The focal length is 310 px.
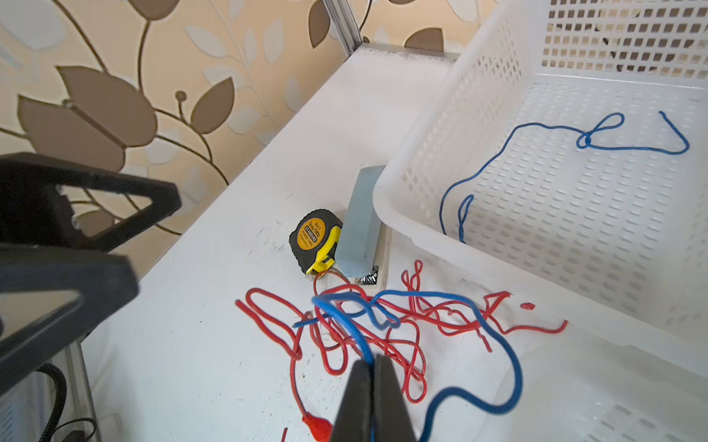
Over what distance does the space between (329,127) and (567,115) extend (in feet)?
1.182

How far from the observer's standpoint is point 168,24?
1.570 feet

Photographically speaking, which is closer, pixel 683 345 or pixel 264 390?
pixel 683 345

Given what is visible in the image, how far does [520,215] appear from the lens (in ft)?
1.054

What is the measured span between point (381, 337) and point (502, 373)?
11.5 cm

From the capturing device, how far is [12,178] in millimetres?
164

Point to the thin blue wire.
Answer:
(514, 362)

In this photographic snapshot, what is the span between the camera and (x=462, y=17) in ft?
1.545

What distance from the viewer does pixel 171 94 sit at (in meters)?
0.521

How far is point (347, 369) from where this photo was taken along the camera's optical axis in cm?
32.6

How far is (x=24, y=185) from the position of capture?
6.58 inches

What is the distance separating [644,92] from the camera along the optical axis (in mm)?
327

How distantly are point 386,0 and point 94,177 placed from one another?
0.562m

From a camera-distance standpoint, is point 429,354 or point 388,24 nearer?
point 429,354

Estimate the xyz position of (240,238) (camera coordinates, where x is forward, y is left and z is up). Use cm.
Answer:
(49.1, 17.3, -2.4)

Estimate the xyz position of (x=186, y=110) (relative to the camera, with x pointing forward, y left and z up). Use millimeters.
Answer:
(547, 291, 182)

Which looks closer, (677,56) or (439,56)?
(677,56)

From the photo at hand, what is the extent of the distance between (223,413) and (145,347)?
0.178 metres
